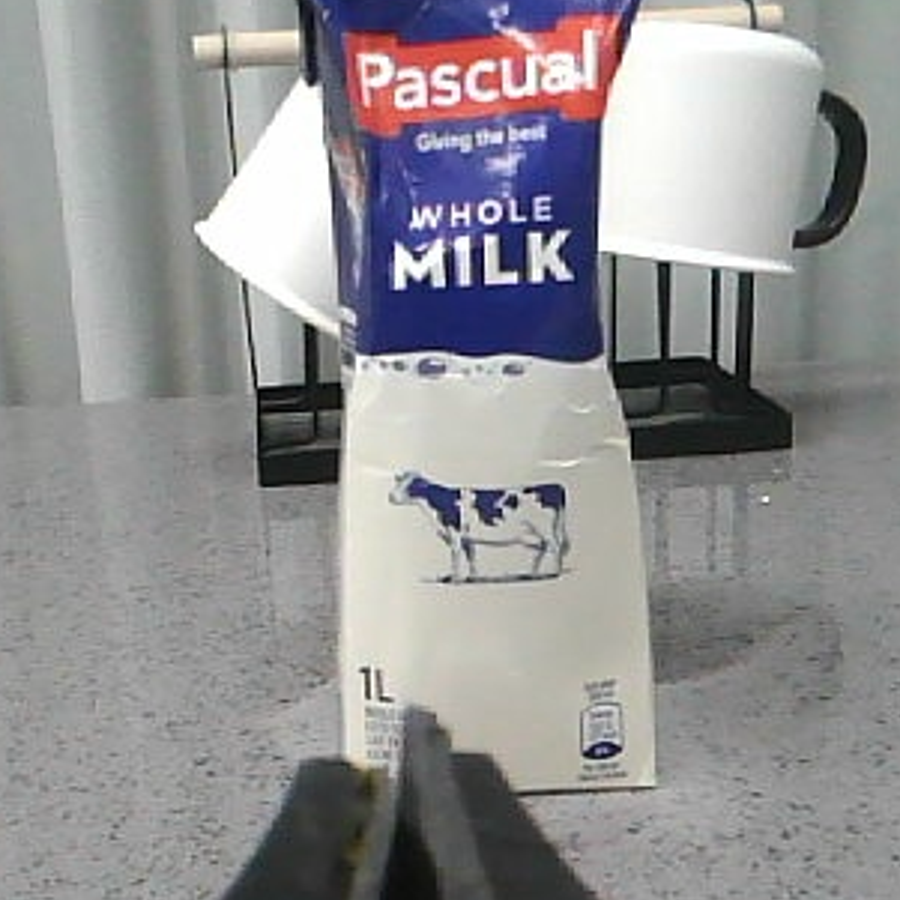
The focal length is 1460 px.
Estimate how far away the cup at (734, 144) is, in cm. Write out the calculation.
True size ≈ 8.7 cm
Edge pixels: (719, 268), (748, 31)
Apparent size = √((748 − 719)² + (268 − 31)²) = 239 px
Depth = focal length × true size / apparent size = 1460 × 8.7 / 239 = 53.1 cm
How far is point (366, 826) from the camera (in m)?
0.098
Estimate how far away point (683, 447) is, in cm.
62.1
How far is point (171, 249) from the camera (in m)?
0.772
